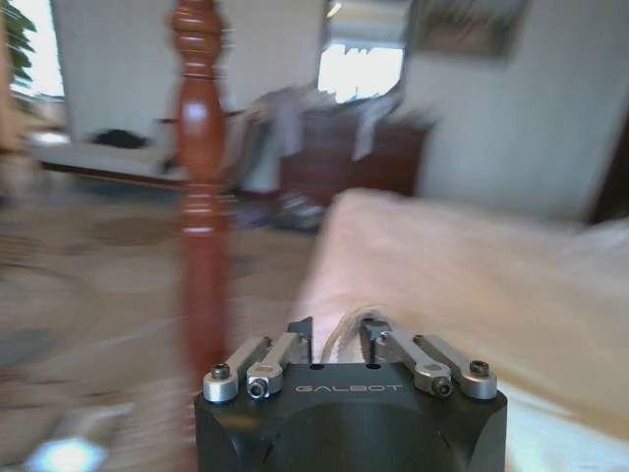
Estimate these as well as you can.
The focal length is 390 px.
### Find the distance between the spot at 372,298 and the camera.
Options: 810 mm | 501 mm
810 mm

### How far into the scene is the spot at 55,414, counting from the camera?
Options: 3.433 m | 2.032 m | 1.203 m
1.203 m

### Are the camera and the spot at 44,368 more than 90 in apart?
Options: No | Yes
No

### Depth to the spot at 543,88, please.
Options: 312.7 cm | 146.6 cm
312.7 cm

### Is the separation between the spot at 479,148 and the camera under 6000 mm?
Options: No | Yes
Yes

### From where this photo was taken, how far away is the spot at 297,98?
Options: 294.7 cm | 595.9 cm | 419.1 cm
294.7 cm

